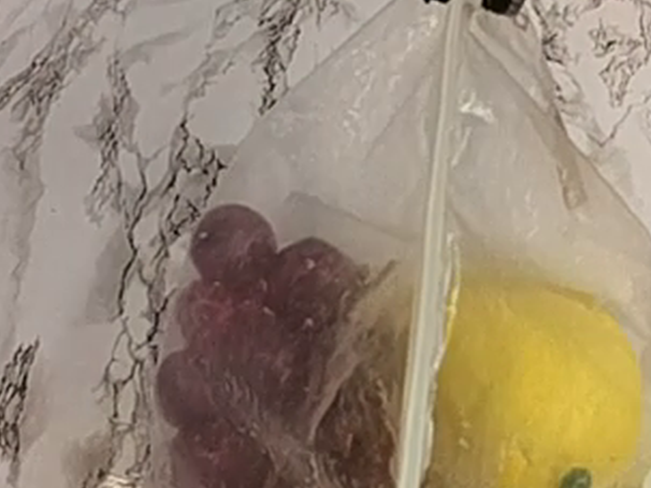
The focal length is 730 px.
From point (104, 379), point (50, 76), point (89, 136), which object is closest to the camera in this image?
point (104, 379)

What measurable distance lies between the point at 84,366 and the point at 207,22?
0.236 metres

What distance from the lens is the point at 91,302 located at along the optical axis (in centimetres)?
35.5

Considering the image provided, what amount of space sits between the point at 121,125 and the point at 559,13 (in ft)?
0.930

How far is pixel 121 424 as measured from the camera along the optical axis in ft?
1.054

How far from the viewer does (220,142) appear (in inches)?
15.75

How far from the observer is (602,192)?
1.161ft

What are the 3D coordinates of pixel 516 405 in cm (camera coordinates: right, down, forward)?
(3.6, 3.1, 13.4)

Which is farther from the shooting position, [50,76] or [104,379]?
[50,76]

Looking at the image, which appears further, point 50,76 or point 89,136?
point 50,76

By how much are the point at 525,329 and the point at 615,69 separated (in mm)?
316

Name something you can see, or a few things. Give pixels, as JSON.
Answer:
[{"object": "pale zipper strip", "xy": [437, 209]}]

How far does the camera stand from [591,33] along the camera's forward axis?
16.63 inches

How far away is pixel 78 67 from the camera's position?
44.2cm

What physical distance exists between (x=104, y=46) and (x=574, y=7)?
12.22 inches

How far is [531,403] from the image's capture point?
5.26 inches

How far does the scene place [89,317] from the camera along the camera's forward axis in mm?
350

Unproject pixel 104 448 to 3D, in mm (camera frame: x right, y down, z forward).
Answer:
(-102, 94, 316)
